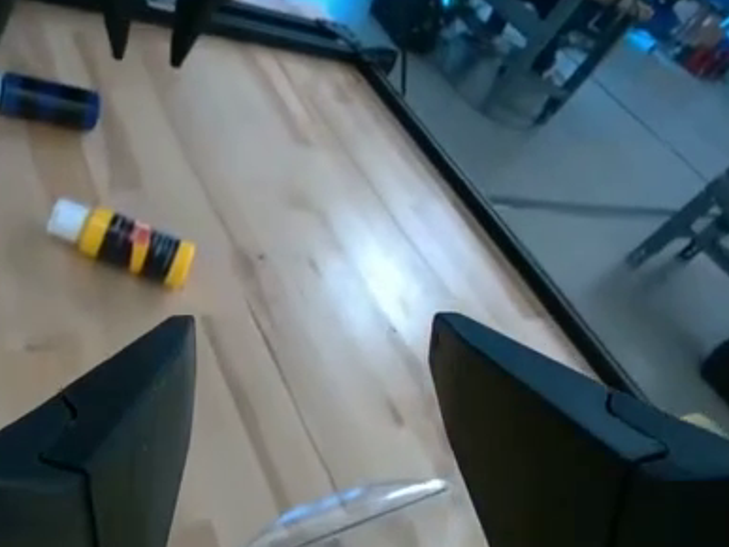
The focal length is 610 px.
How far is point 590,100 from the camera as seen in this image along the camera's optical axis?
469.7 cm

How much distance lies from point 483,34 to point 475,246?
10.893 ft

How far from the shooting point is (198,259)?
0.47m

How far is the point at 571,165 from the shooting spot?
3.71 meters

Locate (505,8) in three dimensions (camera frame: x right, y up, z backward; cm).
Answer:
(75.9, 144.0, -342.2)

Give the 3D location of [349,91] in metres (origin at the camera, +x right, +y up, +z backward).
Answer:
(-0.021, 0.243, -0.821)

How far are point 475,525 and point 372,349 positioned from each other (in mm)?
144

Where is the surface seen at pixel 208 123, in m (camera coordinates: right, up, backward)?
(-0.156, 0.150, -0.597)

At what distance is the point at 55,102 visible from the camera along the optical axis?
1.501ft

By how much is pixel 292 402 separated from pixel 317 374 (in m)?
0.04

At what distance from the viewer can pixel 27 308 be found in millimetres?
358

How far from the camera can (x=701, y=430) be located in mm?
76

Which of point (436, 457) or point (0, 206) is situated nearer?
point (0, 206)

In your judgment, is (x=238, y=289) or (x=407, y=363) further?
(x=407, y=363)

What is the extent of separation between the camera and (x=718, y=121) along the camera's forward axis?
435.1 centimetres

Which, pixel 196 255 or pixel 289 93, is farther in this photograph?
pixel 289 93

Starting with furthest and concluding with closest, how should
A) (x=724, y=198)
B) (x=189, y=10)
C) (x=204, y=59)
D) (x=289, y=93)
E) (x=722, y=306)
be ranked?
(x=722, y=306)
(x=724, y=198)
(x=289, y=93)
(x=204, y=59)
(x=189, y=10)

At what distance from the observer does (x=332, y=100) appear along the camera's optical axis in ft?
2.55

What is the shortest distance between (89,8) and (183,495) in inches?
21.12

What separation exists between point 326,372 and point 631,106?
455.9 centimetres

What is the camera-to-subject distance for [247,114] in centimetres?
65.0

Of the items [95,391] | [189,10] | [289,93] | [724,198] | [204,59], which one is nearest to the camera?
[95,391]

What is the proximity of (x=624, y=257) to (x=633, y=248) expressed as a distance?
0.534 ft
